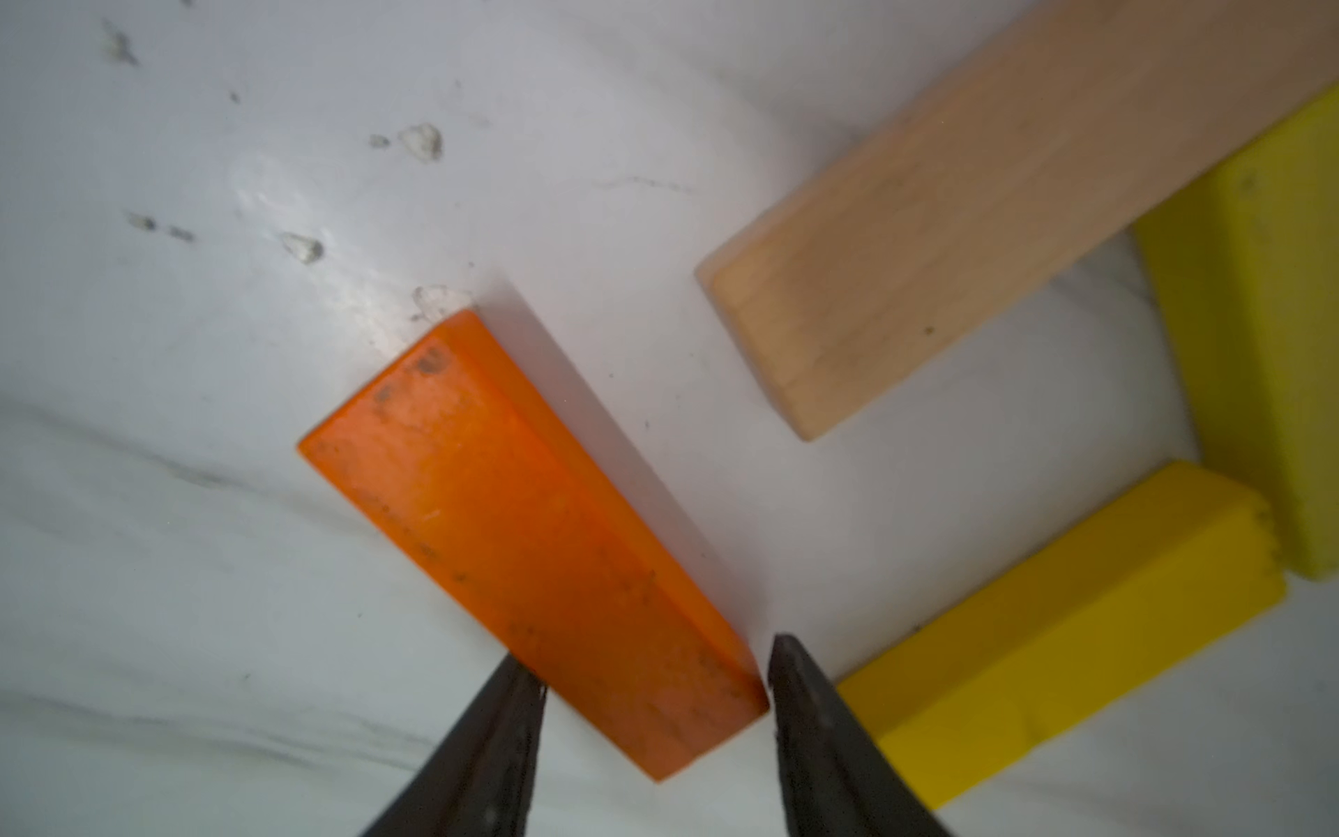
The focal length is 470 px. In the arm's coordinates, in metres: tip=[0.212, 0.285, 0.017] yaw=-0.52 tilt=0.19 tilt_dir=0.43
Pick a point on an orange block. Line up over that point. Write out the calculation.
Orange block: at (529, 536)
Going straight down, the gripper lands at: (656, 668)
Error right in the picture ≈ -0.021 m
Error up in the picture ≈ 0.037 m
Picture right, in the arm's axes = (cos(yaw), sin(yaw)) = (cos(-0.52), sin(-0.52)) = (0.868, -0.497)
Picture up, in the arm's axes = (-sin(yaw), cos(yaw)) = (0.497, 0.868)
Move = error right * picture right + error up * picture up = -0.021 * (0.868, -0.497) + 0.037 * (0.497, 0.868) = (0.000, 0.043) m
Target = tip + move = (0.212, 0.285) + (0.000, 0.043) = (0.212, 0.328) m
Length of the move = sqrt(0.000^2 + 0.043^2) = 0.043 m
Lined up already (within 0.02 m)? 0.043 >= 0.02, so no
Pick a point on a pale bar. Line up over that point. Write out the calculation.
Pale bar: at (942, 217)
Going straight down, the gripper lands at: (656, 668)
Error right in the picture ≈ 0.037 m
Error up in the picture ≈ 0.080 m
Picture right, in the arm's axes = (cos(yaw), sin(yaw)) = (cos(-0.52), sin(-0.52)) = (0.868, -0.497)
Picture up, in the arm's axes = (-sin(yaw), cos(yaw)) = (0.497, 0.868)
Move = error right * picture right + error up * picture up = 0.037 * (0.868, -0.497) + 0.080 * (0.497, 0.868) = (0.072, 0.051) m
Target = tip + move = (0.212, 0.285) + (0.072, 0.051) = (0.284, 0.336) m
Length of the move = sqrt(0.072^2 + 0.051^2) = 0.088 m
Lined up already (within 0.02 m)? 0.088 >= 0.02, so no
